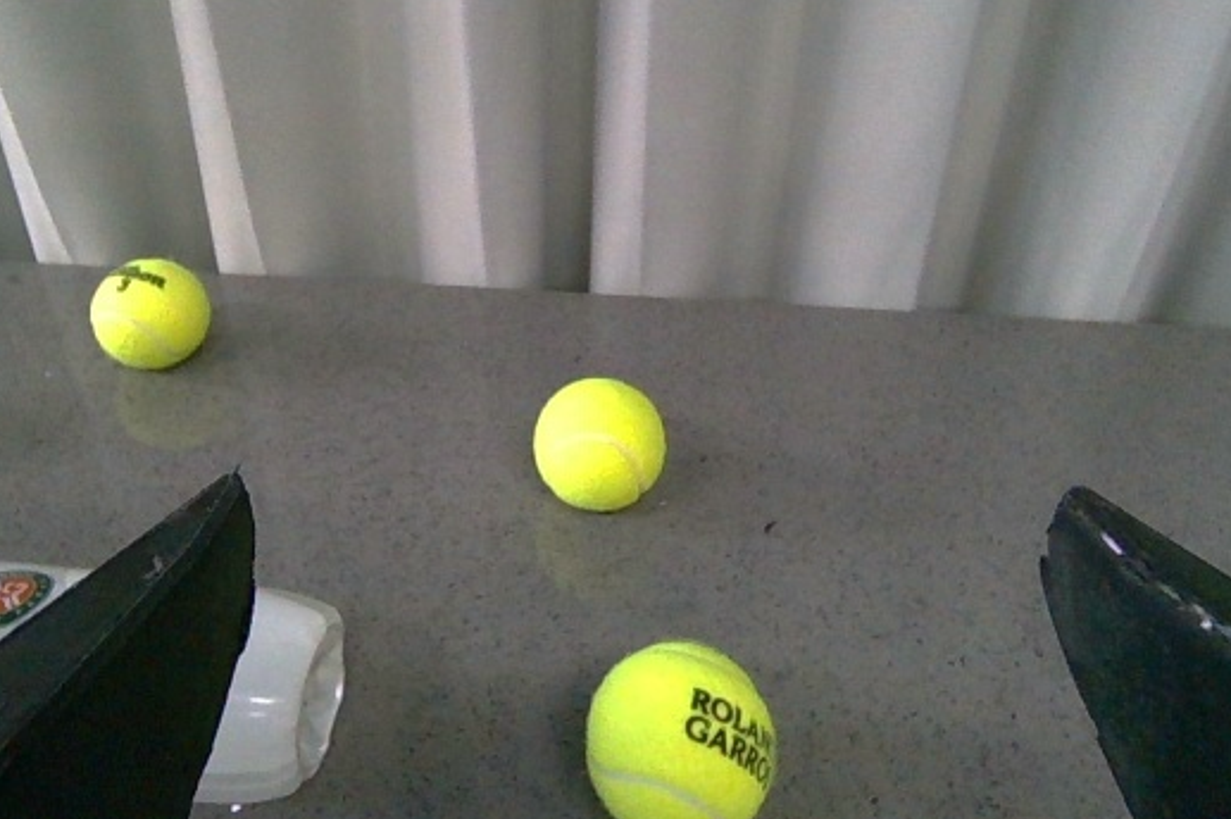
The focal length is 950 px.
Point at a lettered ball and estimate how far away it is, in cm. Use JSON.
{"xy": [151, 308], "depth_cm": 57.0}
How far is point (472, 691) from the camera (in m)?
0.402
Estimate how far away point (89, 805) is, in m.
0.072
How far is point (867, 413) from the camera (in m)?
0.573
